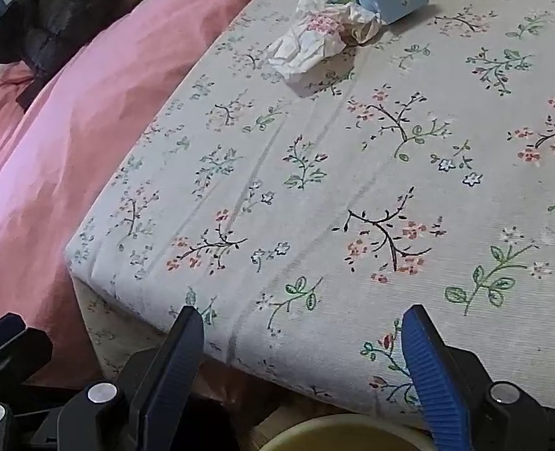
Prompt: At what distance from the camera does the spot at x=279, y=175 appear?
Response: 10.1 inches.

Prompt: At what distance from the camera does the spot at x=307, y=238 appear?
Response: 8.3 inches.

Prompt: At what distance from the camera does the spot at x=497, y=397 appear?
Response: 2.8 inches.

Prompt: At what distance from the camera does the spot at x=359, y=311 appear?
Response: 6.6 inches.

